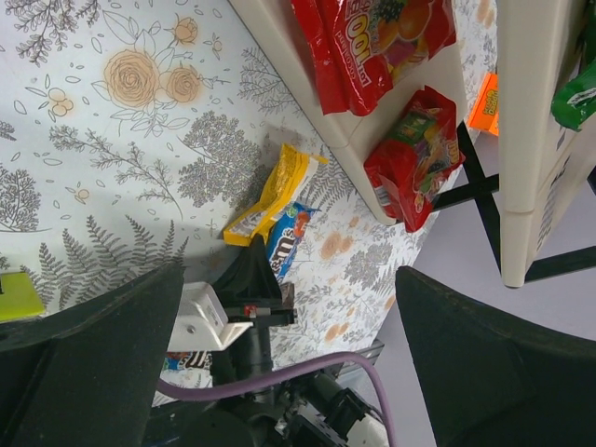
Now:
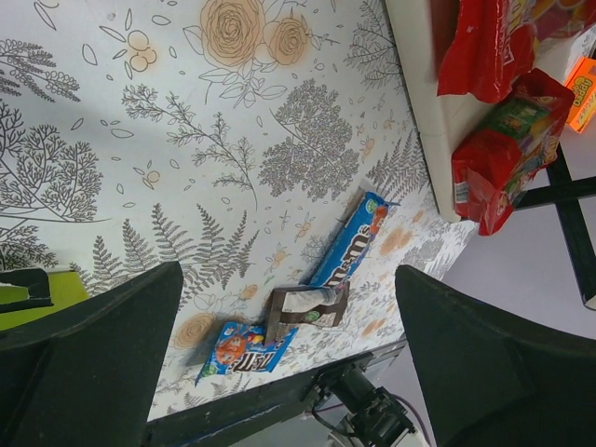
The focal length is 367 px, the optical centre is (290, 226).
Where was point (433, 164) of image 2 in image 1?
[350, 173]
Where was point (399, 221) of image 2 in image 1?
[333, 226]
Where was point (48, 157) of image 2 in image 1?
out of view
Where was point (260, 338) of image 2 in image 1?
hidden
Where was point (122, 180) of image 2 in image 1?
[57, 197]
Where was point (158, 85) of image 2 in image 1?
[77, 124]
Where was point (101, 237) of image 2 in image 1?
[45, 244]
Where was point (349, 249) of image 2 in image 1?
[276, 250]
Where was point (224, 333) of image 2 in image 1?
hidden
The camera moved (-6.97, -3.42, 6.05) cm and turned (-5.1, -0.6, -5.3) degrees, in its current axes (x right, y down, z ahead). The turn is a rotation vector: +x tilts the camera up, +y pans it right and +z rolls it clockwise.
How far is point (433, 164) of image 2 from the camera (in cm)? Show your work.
Same point in image 1: (350, 173)
Lens distortion: small
With the camera's turn undone = (350, 173) rotated by (5.1, 0.6, 5.3) degrees = (361, 145)
Parallax in x = 361 - 433 = -72 px
Pixels from centre = 361 - 290 = 71 px
Depth = (focal length * move right - pixels from centre * move ahead) / parallax = (367 * (-6.97) - 71 * 6.05) / (-72) = (-2557.99 - 429.55) / (-72) = -2987.54 / (-72) = 41.5 cm
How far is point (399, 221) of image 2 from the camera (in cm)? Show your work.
Same point in image 1: (333, 226)
Lens distortion: small
With the camera's turn undone = (333, 226) rotated by (5.1, 0.6, 5.3) degrees = (338, 197)
Parallax in x = 338 - 399 = -61 px
Pixels from centre = 338 - 290 = 48 px
Depth = (focal length * move right - pixels from centre * move ahead) / parallax = (367 * (-6.97) - 48 * 6.05) / (-61) = (-2557.99 - 290.4) / (-61) = -2848.39 / (-61) = 46.7 cm
